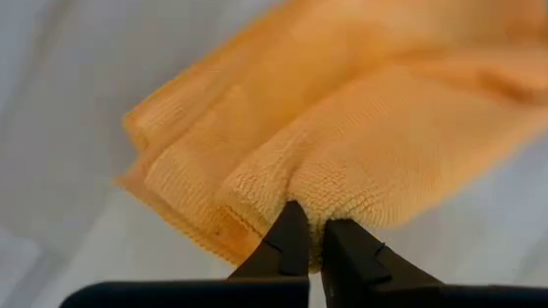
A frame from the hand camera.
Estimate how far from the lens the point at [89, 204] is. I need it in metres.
About 0.136 metres from the camera.
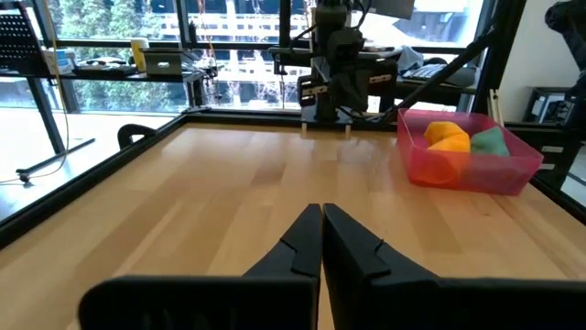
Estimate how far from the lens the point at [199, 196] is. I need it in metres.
About 0.432 metres from the camera.
